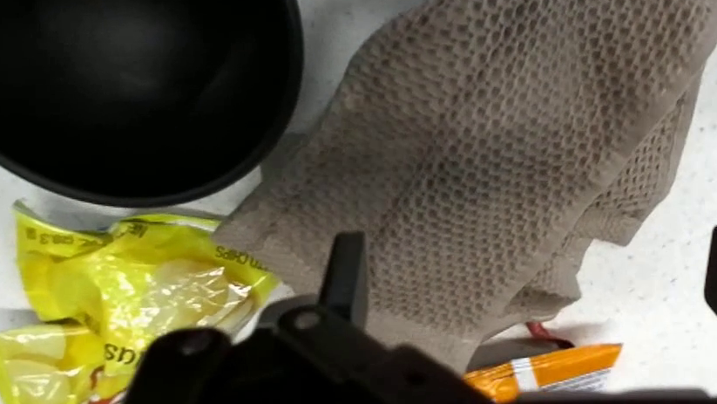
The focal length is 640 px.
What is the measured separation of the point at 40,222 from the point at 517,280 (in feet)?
0.692

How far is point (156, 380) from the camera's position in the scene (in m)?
0.103

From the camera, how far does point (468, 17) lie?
215 mm

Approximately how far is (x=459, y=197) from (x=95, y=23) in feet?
0.494

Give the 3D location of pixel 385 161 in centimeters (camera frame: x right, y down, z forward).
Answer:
(1.1, -1.5, 24.3)

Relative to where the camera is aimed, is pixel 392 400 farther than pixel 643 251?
No

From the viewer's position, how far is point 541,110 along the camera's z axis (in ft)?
0.762

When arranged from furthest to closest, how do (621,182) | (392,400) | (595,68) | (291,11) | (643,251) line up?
(643,251) → (621,182) → (595,68) → (291,11) → (392,400)

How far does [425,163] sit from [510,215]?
4.3cm

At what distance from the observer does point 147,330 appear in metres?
0.297

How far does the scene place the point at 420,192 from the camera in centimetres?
24.4

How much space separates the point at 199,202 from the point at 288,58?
11.5 centimetres

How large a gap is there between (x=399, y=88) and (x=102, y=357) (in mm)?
196

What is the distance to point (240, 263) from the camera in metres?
0.308

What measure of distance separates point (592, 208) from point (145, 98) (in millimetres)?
191

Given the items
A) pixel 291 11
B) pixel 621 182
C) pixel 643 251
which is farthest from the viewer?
pixel 643 251

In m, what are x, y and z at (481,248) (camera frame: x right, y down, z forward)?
(0.051, 0.019, 0.260)

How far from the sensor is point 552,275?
289mm

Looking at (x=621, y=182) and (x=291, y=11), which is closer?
(x=291, y=11)

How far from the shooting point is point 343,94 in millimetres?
236

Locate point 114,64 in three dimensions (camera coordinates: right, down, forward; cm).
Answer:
(-9.2, -5.3, 25.2)

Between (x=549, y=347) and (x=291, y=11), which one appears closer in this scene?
(x=291, y=11)

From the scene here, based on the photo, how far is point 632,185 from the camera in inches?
10.48
